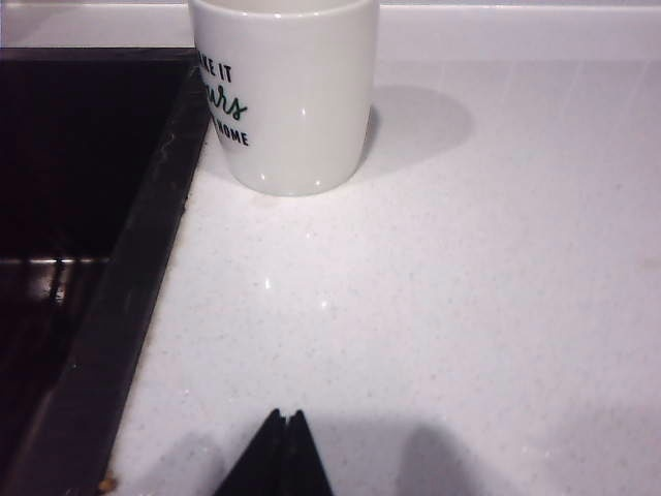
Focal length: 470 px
Measured from the camera, the mug at 294,93 is 208 mm away.
Of the point at 185,120 and the point at 53,166, the one with the larger depth is the point at 53,166.
Of the point at 353,437 and the point at 553,42, the camera is closer to the point at 353,437.
The distance of the mug at 294,93 from the point at 356,286 is about 89 mm.
The distance from the camera to the point at 345,208 is 243 mm.
The camera sees the point at 577,36 at a depth of 420 mm.
Seen from the camera, the point at 356,286 lies at a depth of 205 mm.
